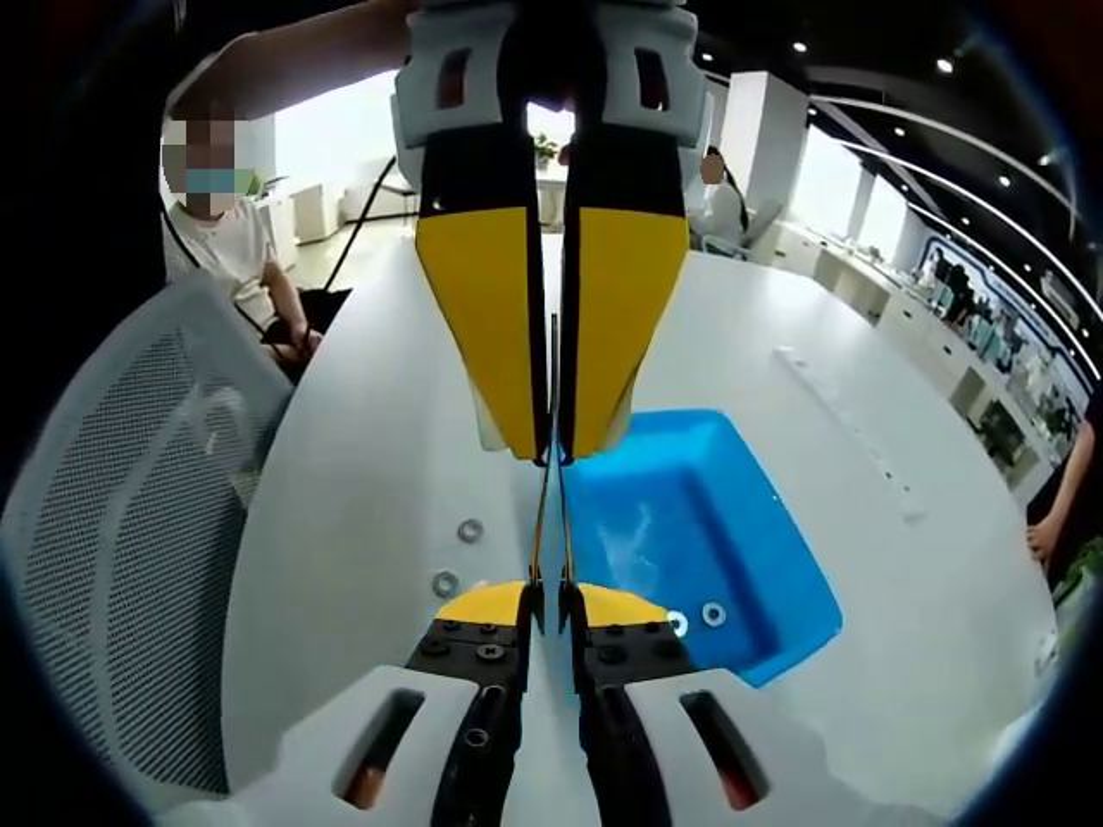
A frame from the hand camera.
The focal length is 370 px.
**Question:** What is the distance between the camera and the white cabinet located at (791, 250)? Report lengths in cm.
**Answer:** 254.1 centimetres

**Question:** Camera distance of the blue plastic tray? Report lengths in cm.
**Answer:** 22.8 centimetres

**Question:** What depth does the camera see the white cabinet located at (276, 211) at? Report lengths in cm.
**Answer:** 204.0 centimetres

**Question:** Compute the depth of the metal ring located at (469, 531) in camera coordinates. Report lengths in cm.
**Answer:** 20.8 centimetres

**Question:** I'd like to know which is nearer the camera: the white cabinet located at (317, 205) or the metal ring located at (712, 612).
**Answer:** The metal ring

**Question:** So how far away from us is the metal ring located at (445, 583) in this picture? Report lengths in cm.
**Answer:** 18.1 centimetres

